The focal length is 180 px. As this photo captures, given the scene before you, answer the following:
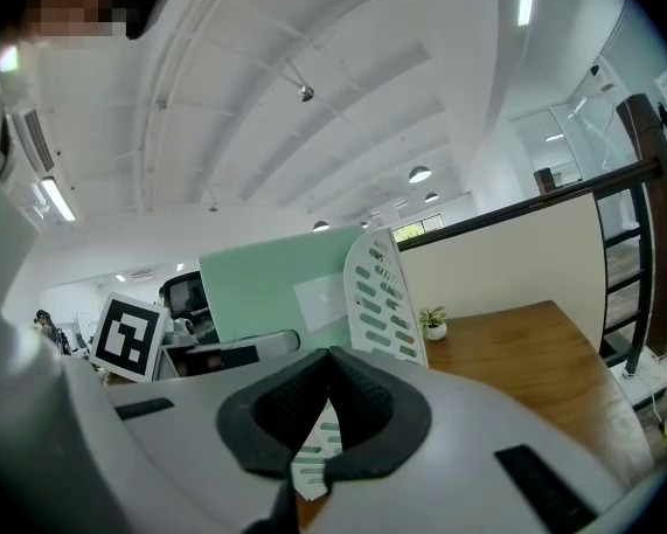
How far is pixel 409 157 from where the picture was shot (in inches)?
162.25

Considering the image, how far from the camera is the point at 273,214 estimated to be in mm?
5103

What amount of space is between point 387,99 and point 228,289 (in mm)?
3828

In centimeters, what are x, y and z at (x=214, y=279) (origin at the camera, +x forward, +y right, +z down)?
(15.9, -12.1, 1.4)

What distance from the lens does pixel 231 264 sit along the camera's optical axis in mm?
170

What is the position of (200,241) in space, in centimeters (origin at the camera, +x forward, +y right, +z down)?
(380.9, -336.8, -62.9)

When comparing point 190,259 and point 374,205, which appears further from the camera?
point 374,205

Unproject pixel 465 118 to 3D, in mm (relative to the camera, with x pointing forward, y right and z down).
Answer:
(2486, 2789, -3085)

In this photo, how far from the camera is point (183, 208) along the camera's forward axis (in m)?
3.450

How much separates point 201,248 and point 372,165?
493.6cm

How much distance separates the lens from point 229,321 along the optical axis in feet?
0.520

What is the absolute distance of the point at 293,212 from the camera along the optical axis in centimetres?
552.7

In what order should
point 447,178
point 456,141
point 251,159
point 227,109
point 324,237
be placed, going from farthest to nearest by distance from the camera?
point 447,178
point 456,141
point 251,159
point 227,109
point 324,237

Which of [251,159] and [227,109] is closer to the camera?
[227,109]

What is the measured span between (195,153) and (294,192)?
2849 millimetres

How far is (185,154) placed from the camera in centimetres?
216.0

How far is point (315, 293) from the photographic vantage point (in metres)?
0.204

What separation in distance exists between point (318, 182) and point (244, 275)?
4.875 meters

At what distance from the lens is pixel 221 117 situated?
185.5 cm

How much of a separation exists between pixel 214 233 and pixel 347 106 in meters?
4.160

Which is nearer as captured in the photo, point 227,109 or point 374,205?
point 227,109

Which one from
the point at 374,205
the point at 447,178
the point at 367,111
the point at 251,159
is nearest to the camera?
the point at 367,111

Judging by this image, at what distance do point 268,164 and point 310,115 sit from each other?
1460mm
